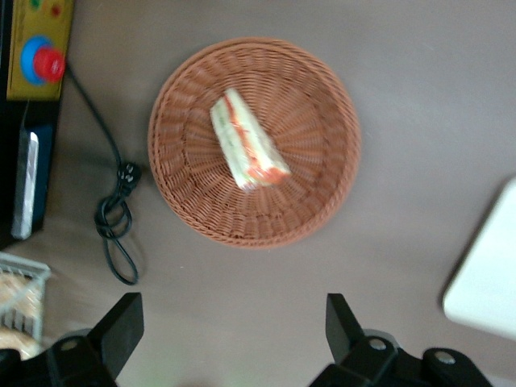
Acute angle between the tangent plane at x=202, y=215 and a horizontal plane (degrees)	59
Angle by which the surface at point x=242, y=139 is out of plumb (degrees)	46
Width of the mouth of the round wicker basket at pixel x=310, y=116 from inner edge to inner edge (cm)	27.2
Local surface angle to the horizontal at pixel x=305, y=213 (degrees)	56
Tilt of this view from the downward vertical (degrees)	17
